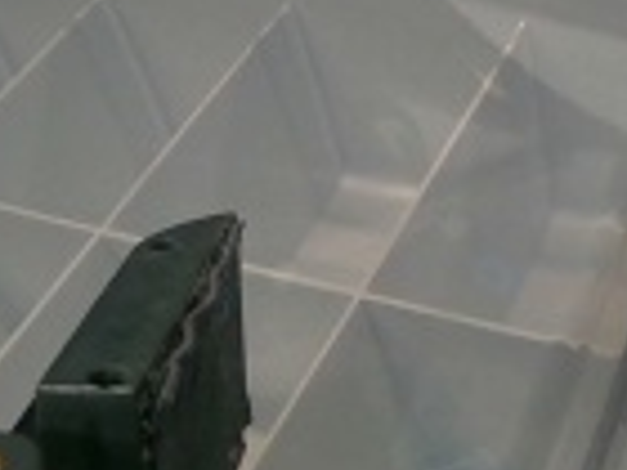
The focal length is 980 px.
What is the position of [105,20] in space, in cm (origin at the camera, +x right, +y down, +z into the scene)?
(-5.6, -5.8, 26.9)

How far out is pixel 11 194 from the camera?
0.790 feet

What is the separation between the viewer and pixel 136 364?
7.4 cm

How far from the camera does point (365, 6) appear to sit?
8.68 inches

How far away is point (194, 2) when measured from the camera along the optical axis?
0.252 metres

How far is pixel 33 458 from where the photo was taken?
6.9 centimetres

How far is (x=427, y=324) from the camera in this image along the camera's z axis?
0.158 m

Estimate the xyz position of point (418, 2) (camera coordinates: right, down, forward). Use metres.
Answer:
(0.023, -0.051, 0.211)

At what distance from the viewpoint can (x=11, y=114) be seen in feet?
0.821

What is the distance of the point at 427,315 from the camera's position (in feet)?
0.517

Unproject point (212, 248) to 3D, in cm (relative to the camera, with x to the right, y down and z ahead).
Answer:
(-0.9, 0.1, 9.4)

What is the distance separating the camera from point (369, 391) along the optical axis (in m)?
0.165
